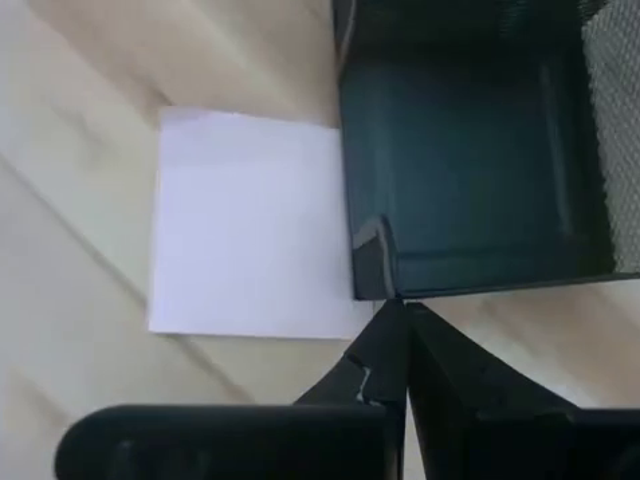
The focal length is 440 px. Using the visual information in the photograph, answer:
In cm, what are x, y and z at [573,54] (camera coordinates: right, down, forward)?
(10.9, -8.0, 17.5)

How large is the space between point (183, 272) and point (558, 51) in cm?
17.6

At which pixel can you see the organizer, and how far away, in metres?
[497, 146], 0.170 metres

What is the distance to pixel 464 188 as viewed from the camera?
0.548 feet

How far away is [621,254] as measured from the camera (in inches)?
6.52

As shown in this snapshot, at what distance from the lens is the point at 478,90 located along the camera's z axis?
0.172 meters

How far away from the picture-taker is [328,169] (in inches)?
6.49

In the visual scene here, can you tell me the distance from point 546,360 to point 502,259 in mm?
43

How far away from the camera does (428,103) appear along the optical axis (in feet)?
0.557

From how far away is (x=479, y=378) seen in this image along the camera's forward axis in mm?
64

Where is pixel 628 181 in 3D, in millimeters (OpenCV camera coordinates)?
(126, -24, 164)

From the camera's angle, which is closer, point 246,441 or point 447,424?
point 246,441

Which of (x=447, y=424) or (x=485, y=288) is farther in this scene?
(x=485, y=288)

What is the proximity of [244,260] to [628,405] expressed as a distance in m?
0.161

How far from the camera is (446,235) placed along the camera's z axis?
0.165 m

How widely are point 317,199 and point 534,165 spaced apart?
0.090m

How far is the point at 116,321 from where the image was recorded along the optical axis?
155mm

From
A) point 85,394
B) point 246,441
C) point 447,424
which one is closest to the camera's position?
point 246,441
